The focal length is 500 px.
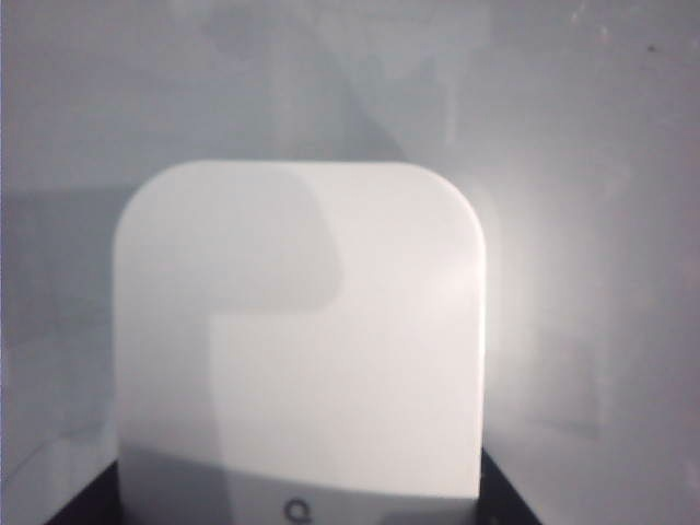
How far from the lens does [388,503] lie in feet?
0.268

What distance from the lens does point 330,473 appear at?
0.268 ft

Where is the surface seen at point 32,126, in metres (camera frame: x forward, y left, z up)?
(0.167, 0.108, 0.045)

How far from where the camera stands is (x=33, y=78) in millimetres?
166

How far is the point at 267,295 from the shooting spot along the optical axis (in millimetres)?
81

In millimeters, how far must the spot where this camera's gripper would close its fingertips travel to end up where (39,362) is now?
123

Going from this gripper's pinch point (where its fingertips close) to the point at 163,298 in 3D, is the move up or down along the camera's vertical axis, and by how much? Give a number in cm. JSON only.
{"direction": "up", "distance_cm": 3.1}

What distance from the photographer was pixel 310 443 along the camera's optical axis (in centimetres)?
8.1

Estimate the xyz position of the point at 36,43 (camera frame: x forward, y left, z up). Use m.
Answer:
(0.166, 0.107, 0.073)

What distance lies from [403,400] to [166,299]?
1.64 inches

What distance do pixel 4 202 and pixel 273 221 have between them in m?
0.137

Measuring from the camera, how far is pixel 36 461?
6.72 inches

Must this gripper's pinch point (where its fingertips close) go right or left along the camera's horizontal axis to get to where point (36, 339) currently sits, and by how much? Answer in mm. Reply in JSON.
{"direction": "left", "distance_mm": 99}

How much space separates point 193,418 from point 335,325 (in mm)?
28

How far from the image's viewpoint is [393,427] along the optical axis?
0.081 metres

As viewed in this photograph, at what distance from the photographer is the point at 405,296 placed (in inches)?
3.18

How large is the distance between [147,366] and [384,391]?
0.039 meters

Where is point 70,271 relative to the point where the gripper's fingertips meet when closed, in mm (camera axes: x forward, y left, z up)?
(72, 87, 34)

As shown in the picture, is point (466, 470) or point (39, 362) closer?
point (466, 470)

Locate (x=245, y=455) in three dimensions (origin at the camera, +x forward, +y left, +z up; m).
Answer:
(0.082, 0.018, -0.032)

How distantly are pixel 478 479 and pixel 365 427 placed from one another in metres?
0.020

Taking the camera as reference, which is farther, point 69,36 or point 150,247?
point 69,36

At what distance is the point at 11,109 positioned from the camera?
16.7cm

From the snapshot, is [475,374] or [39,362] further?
[39,362]
